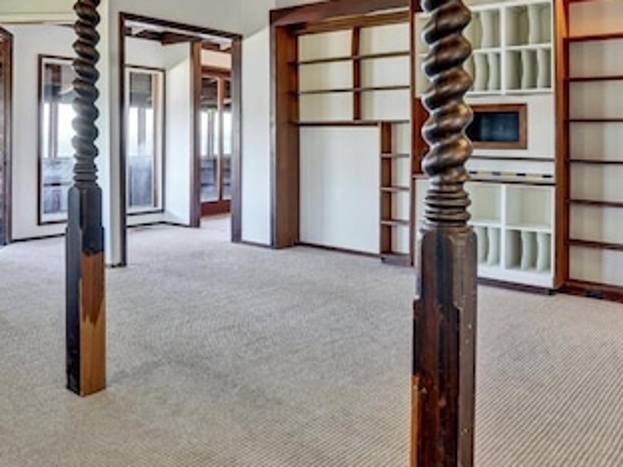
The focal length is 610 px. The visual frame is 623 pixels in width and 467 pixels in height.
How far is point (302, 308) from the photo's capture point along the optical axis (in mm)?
4520

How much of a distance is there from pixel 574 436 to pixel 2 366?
2667mm

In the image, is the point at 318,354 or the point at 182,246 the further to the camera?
the point at 182,246

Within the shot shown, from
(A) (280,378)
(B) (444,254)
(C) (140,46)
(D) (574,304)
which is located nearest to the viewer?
(B) (444,254)

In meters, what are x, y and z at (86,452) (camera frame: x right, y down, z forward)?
(-0.87, 0.84, 2.29)

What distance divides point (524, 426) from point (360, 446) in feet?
2.52

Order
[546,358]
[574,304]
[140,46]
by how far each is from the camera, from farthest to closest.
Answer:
1. [140,46]
2. [574,304]
3. [546,358]

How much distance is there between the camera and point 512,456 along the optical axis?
2632 mm

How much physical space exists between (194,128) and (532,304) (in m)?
4.98

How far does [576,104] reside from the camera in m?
5.41

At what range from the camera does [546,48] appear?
16.8ft

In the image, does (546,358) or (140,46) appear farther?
(140,46)

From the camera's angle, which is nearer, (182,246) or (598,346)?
(598,346)

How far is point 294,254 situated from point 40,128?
3342 mm

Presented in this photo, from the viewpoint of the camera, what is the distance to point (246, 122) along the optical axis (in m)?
6.92

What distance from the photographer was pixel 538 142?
5.22 meters

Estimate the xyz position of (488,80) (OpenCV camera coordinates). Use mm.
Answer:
(1443, -1317, 5470)

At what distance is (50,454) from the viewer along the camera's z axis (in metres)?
2.25

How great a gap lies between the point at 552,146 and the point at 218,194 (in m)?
5.49

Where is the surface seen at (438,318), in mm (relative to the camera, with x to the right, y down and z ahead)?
(322, 221, 1777)

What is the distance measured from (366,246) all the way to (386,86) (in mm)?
1668

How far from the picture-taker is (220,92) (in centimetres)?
922

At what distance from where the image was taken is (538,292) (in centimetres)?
537
